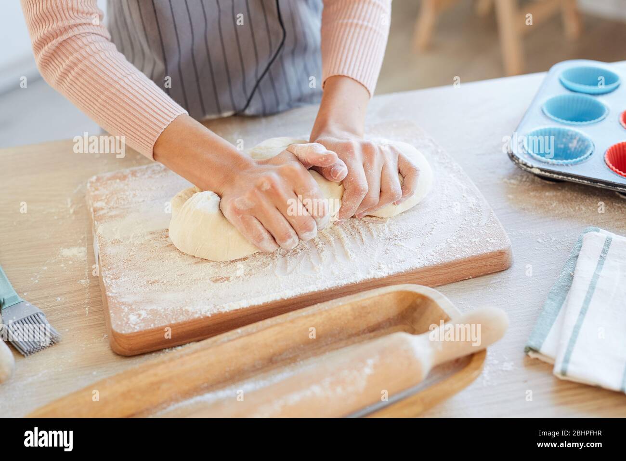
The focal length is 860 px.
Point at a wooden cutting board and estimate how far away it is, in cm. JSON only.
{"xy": [278, 279], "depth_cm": 83.9}
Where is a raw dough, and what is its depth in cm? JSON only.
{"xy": [228, 241], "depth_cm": 85.7}
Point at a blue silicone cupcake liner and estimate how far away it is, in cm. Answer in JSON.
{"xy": [557, 145], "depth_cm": 96.8}
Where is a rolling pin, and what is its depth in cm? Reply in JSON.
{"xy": [364, 370], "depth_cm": 70.4}
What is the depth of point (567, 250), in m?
0.87
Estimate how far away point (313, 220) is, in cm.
84.9
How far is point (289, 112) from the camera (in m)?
1.13
